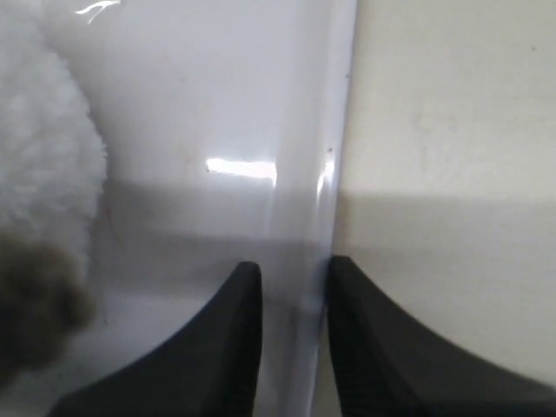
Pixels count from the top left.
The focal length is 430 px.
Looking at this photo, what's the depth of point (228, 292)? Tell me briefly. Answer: The distance from the camera to point (228, 292) is 3.8 inches.
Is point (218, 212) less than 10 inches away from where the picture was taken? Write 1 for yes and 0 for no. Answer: 1
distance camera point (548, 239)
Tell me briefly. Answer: Point (548, 239) is at a depth of 4.8 inches.
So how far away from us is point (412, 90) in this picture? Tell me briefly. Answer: The distance between the lens and point (412, 90) is 5.0 inches.
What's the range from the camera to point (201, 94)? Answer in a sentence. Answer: The distance between the camera and point (201, 94) comes out to 5.2 inches.
